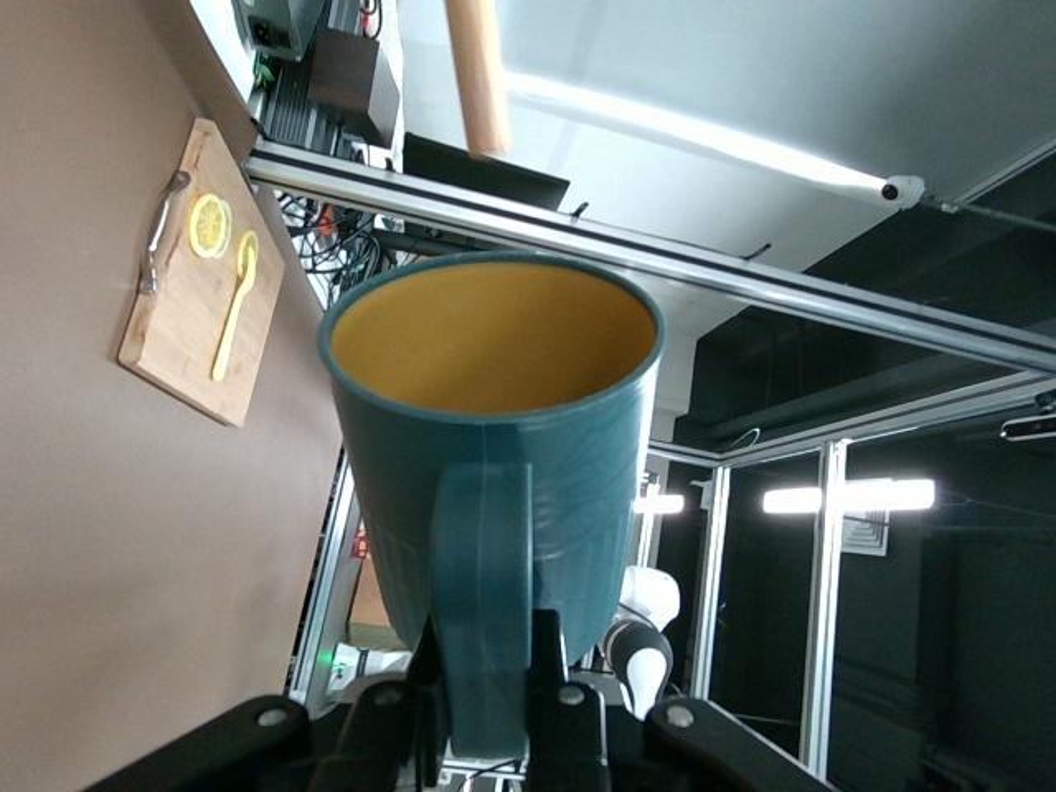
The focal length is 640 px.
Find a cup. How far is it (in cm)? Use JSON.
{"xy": [492, 375], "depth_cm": 18.7}
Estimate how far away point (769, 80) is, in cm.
280.4
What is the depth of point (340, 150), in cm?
87.6
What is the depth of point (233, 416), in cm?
80.5
